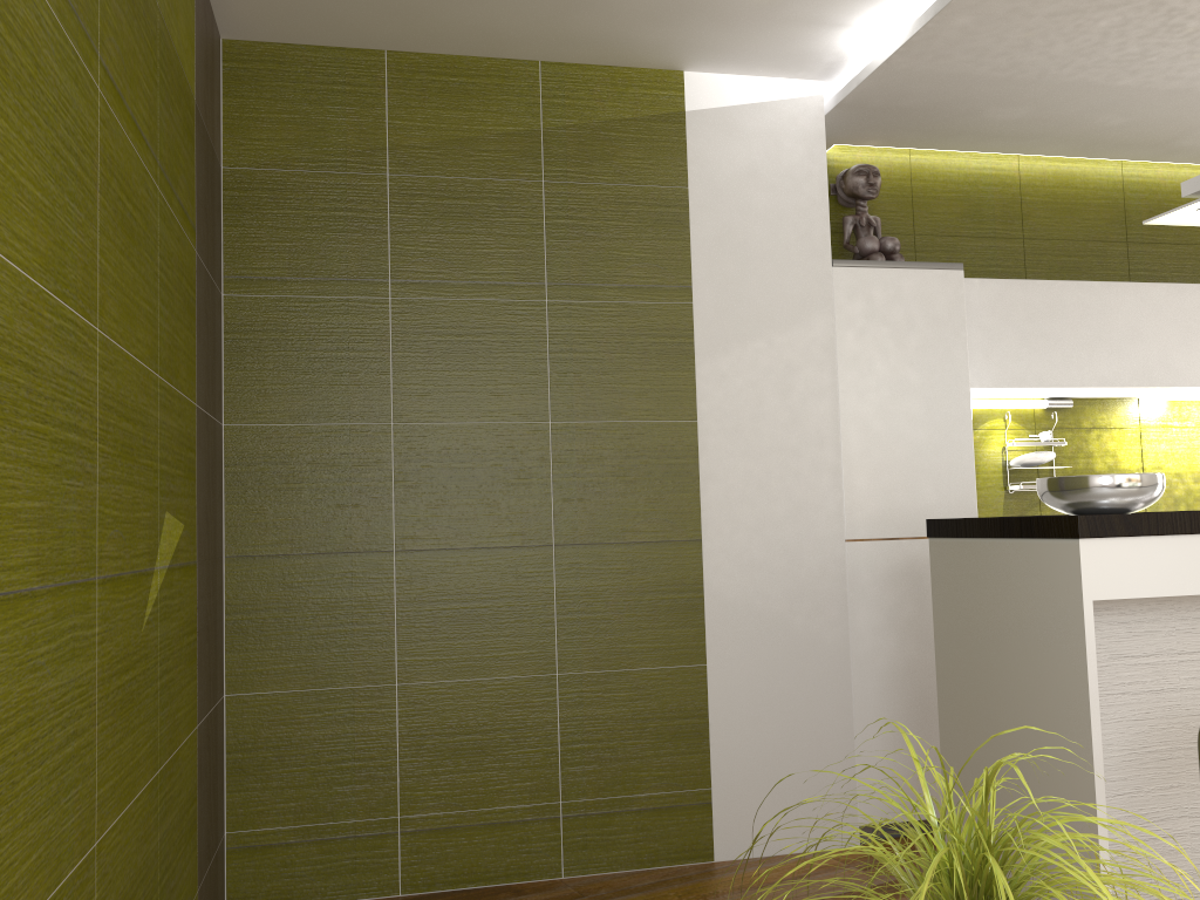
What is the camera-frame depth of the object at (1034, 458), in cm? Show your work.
Opposite edges: (1008, 462), (1055, 458)
Real size across the line of sight ≈ 19.6 cm
Size in the image = √((1055 - 1008)² + (462 - 458)²) = 47 px
Focal length ≈ 1040 px
Distance from the camera = focal length · real size / size in the image = 1040 · 19.6 / 47 = 433.7 cm
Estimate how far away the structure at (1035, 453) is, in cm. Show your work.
Opposite edges: (1009, 411), (1009, 493)
Real size across the line of sight ≈ 34.8 cm
Size in the image = 493 - 411 = 82 px
Distance from the camera = focal length · real size / size in the image = 1040 · 34.8 / 82 = 441.4 cm
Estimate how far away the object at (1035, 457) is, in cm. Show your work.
Opposite edges: (1013, 458), (1055, 457)
Real size across the line of sight ≈ 17.6 cm
Size in the image = √((1055 - 1013)² + (458 - 457)²) = 42 px
Distance from the camera = focal length · real size / size in the image = 1040 · 17.6 / 42 = 435.8 cm
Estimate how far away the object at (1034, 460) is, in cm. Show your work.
Opposite edges: (1008, 462), (1055, 458)
Real size across the line of sight ≈ 19.6 cm
Size in the image = √((1055 - 1008)² + (462 - 458)²) = 47 px
Distance from the camera = focal length · real size / size in the image = 1040 · 19.6 / 47 = 433.7 cm
